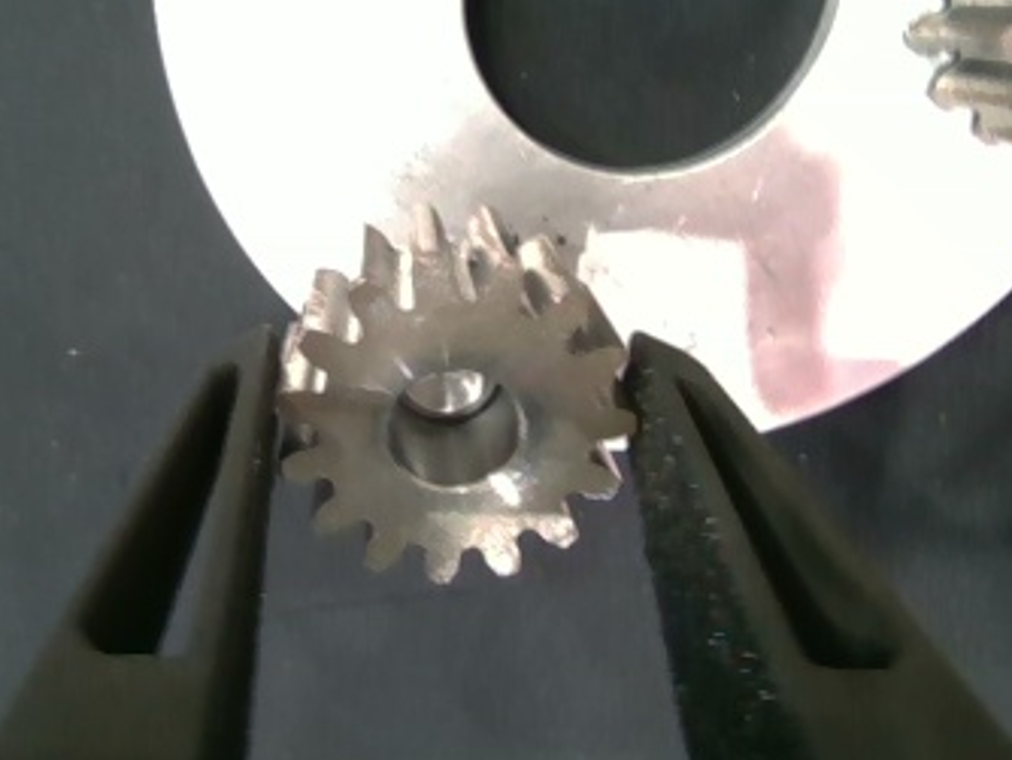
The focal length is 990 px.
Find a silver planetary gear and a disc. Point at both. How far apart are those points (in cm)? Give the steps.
Silver planetary gear: at (449, 413), depth ≈ 12.6 cm
Disc: at (813, 249), depth ≈ 14.6 cm
Difference across the image ≈ 6.1 cm
Depth difference = 14.6 − 12.6 = 2.0 cm
Total distance = √(difference across the image² + depth difference²) = √(6.1² + 2.0²) = 6.4 cm
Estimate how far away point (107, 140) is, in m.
0.16
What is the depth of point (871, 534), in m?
0.17
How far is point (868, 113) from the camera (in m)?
0.14
